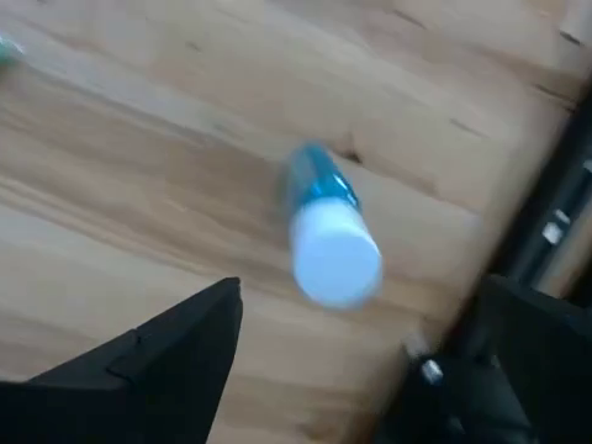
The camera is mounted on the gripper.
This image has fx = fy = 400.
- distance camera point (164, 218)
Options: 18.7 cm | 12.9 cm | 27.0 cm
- 18.7 cm
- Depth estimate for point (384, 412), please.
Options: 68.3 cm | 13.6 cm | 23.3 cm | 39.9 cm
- 23.3 cm
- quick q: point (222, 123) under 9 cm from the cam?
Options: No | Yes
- No
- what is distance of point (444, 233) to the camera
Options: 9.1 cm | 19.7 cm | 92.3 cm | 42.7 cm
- 19.7 cm
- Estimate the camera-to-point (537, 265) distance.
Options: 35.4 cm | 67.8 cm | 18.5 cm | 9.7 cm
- 18.5 cm
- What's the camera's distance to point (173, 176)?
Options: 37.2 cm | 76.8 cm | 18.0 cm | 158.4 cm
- 18.0 cm
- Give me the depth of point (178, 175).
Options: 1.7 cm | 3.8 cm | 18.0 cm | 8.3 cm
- 18.0 cm
